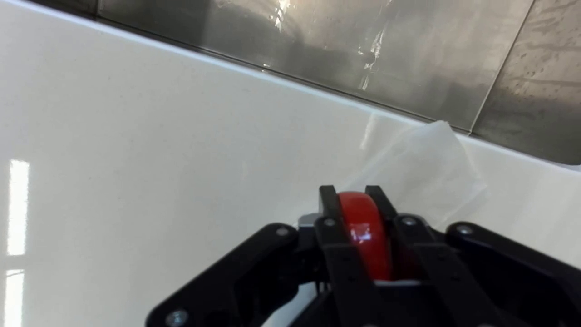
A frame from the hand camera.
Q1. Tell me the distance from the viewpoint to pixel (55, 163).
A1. about 19.6 cm

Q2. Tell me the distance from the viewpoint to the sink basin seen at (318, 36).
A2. about 34.8 cm

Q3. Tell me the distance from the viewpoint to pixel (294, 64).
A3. about 35.5 cm

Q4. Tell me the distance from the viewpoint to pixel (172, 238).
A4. about 22.1 cm

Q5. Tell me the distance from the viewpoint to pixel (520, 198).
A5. about 23.7 cm

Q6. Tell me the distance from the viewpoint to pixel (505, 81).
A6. about 36.6 cm

